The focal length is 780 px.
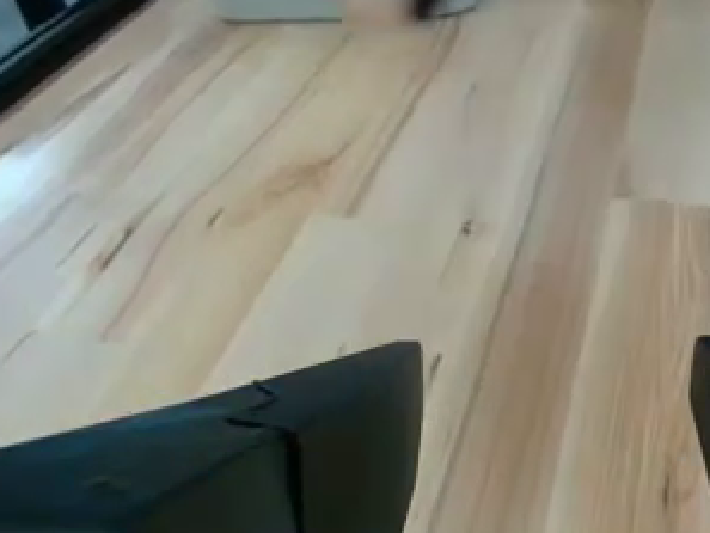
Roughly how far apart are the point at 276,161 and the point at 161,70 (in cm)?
14.5

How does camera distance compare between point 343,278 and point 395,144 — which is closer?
point 343,278

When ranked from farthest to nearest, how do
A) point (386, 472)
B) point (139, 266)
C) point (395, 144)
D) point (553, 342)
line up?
point (395, 144), point (139, 266), point (553, 342), point (386, 472)

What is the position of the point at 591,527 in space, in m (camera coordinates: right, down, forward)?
(0.069, 0.076, 0.220)

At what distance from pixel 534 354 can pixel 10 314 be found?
217 millimetres

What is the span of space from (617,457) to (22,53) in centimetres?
43.1

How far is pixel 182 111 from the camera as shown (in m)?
0.45

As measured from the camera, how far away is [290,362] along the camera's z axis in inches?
11.56

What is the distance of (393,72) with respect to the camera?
1.461ft

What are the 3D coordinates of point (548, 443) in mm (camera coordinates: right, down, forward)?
(62, 57, 244)

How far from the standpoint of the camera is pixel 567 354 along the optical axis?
0.27 m

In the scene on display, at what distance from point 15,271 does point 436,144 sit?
0.20m

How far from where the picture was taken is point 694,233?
29.9 centimetres

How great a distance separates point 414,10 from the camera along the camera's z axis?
306 mm

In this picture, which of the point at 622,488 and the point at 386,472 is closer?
the point at 386,472

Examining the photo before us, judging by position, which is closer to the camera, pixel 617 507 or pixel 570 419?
pixel 617 507

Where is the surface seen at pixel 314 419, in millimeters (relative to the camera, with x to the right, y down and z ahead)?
(-3, 14, 74)

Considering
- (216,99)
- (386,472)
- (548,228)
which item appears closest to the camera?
(386,472)

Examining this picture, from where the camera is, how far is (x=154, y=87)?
0.48 m

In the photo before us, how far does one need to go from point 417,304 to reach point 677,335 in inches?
3.89

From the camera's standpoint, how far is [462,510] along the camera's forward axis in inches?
9.19

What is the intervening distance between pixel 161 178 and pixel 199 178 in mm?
20

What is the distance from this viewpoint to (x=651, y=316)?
0.27m
